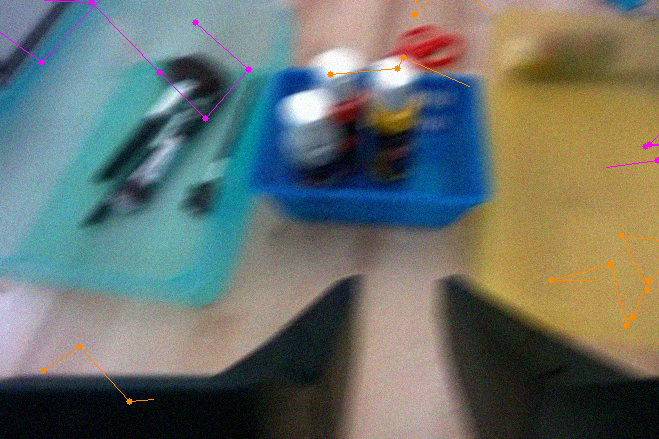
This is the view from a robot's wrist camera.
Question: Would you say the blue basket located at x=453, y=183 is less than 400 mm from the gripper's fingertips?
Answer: Yep.

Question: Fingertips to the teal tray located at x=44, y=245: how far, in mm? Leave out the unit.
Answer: 313

